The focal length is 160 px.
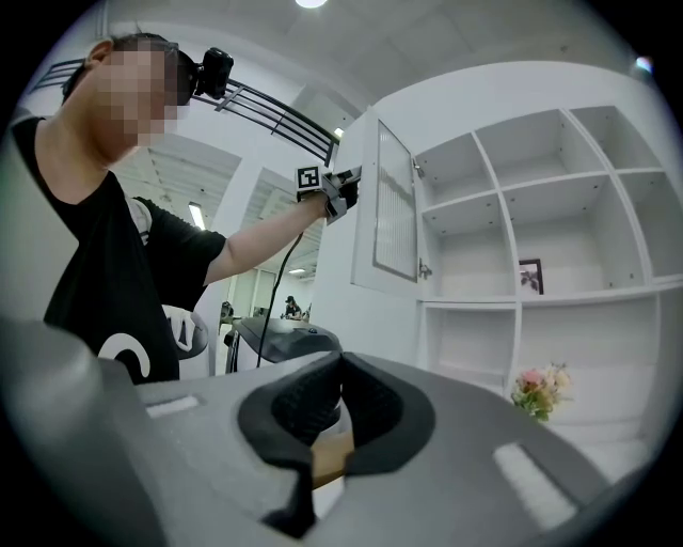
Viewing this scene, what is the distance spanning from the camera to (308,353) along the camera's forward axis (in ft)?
2.117

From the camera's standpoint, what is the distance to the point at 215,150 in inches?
40.44

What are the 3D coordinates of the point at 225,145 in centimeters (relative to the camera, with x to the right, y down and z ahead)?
(-107.7, -115.7, 105.7)

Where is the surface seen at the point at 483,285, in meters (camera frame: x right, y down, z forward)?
(0.550, 0.056, 0.509)

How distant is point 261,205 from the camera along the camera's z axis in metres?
2.306

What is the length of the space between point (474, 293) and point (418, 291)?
294 millimetres

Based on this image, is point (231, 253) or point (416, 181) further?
point (416, 181)

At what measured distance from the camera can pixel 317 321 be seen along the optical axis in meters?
1.394

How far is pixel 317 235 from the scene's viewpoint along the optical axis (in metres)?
3.269

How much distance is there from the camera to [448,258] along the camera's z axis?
0.642 meters

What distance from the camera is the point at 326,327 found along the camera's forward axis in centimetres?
127.3

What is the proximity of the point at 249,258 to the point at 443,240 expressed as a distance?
77.0cm

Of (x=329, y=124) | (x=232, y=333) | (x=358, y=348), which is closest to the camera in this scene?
(x=232, y=333)

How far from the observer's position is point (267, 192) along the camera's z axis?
2.019 m

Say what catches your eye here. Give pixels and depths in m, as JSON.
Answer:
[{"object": "ribbed arched pane", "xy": [395, 219], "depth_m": 0.414}]

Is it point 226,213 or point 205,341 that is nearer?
point 205,341

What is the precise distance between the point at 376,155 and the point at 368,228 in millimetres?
248

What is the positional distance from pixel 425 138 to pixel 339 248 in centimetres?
107.9
